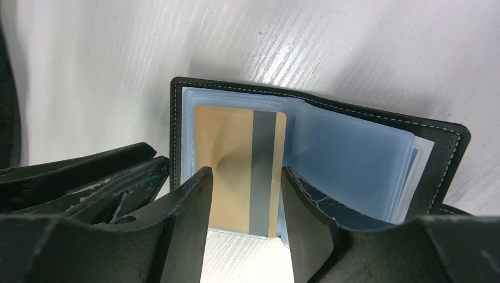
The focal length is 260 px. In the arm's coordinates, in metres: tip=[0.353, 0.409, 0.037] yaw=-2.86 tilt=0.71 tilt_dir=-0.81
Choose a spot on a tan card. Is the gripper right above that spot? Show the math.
Tan card: pixel (227, 153)
Going straight down, the gripper lands at: (249, 167)
Error right in the picture ≈ -0.013 m
Error up in the picture ≈ 0.008 m
Picture right, in the arm's axes = (cos(yaw), sin(yaw)) = (cos(-2.86), sin(-2.86)) = (-0.961, -0.278)
Picture up, in the arm's axes = (-sin(yaw), cos(yaw)) = (0.278, -0.961)
Move = error right · picture right + error up · picture up = -0.013 · (-0.961, -0.278) + 0.008 · (0.278, -0.961) = (0.015, -0.004) m
Target = tip + move = (0.353, 0.409) + (0.015, -0.004) = (0.368, 0.405) m
Length of the move = √(0.015² + (-0.004)²) = 0.016 m
Lined up (within 0.02 m)? 0.016 < 0.02, so yes
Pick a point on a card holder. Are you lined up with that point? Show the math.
Card holder: pixel (348, 156)
Going straight down, the gripper lands at: (249, 167)
Error right in the picture ≈ 0.055 m
Error up in the picture ≈ 0.015 m
Picture right, in the arm's axes = (cos(yaw), sin(yaw)) = (cos(-2.86), sin(-2.86)) = (-0.961, -0.278)
Picture up, in the arm's axes = (-sin(yaw), cos(yaw)) = (0.278, -0.961)
Move = error right · picture right + error up · picture up = 0.055 · (-0.961, -0.278) + 0.015 · (0.278, -0.961) = (-0.049, -0.030) m
Target = tip + move = (0.353, 0.409) + (-0.049, -0.030) = (0.304, 0.379) m
Length of the move = √((-0.049)² + (-0.030)²) = 0.057 m
Lined up (within 0.02 m)? 0.057 ≥ 0.02, so no
